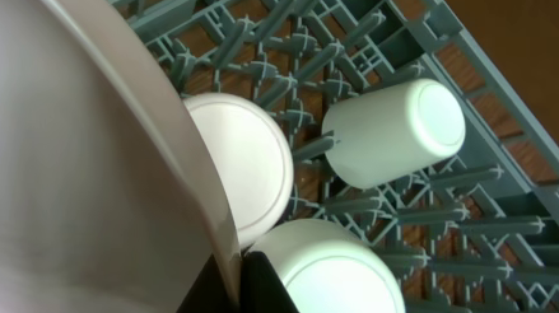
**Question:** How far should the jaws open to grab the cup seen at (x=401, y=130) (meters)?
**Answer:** around 0.065 meters

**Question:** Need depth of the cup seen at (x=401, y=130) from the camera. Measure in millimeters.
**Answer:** around 278 millimeters

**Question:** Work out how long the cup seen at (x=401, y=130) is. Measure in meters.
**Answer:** around 0.100 meters

